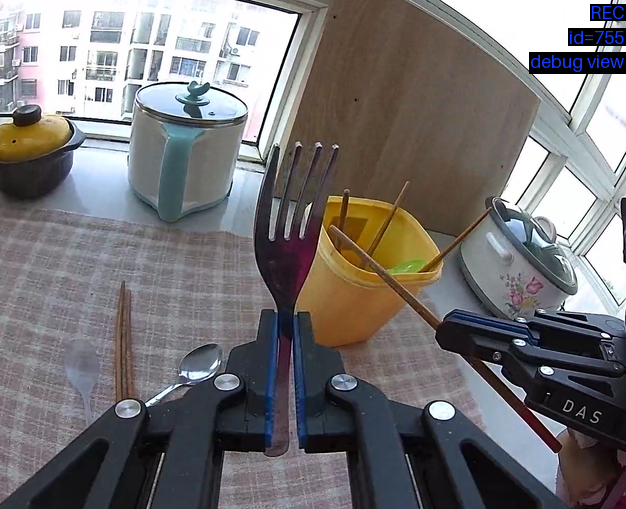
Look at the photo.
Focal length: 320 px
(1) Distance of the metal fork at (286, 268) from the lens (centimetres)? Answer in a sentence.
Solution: The distance from the camera to the metal fork at (286, 268) is 12.9 centimetres.
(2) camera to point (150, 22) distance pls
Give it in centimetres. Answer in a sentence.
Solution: The estimated depth of point (150, 22) from the camera is 39.3 centimetres.
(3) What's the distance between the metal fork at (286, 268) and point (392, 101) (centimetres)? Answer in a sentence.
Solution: Measured in 3D, the distance from the metal fork at (286, 268) to point (392, 101) is 47.4 centimetres.
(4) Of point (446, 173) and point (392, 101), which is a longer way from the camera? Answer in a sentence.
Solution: In terms of distance to the camera, between point (446, 173) and point (392, 101) the larger belongs to point (446, 173).
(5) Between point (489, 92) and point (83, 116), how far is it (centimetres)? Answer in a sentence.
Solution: Going straight from point (83, 116) to point (489, 92) covers 83.2 centimetres.
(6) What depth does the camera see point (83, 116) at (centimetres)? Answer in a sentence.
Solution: The range from the camera to point (83, 116) is 47.1 centimetres.
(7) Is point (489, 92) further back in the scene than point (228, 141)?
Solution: yes
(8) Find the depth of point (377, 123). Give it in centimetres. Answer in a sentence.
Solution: From the lens, point (377, 123) is about 51.0 centimetres away.
